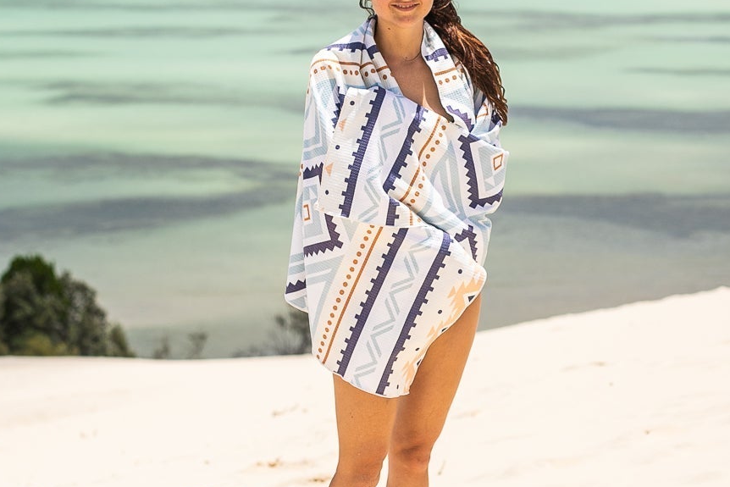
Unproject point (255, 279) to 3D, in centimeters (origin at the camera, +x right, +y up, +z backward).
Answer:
(-138, -45, -1807)

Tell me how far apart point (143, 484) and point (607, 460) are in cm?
192

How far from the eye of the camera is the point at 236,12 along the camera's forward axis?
46.4 m

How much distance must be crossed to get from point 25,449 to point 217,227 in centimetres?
1363

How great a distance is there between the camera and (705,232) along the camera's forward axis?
68.4 ft

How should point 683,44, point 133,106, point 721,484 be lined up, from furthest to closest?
point 683,44, point 133,106, point 721,484

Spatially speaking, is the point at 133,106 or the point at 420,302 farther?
the point at 133,106

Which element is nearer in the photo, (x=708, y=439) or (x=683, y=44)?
(x=708, y=439)

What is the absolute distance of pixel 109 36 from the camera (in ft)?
141

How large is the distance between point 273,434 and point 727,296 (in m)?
3.94

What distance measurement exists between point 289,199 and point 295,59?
576 inches

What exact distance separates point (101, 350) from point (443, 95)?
12.5m

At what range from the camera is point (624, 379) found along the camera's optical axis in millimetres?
6346

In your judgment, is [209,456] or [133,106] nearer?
[209,456]

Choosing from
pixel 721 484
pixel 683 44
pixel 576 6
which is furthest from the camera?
pixel 576 6

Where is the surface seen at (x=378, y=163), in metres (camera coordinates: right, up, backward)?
(0.03, 0.16, -2.88)

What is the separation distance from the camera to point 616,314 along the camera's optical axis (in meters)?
9.08

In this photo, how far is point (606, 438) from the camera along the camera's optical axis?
17.0ft

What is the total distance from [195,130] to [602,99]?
9.13 meters

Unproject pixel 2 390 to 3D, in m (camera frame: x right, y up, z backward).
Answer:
(-2.19, -0.89, -8.70)

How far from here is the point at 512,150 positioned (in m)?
27.1

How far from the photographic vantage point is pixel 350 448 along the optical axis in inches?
121

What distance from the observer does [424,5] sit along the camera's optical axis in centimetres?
301
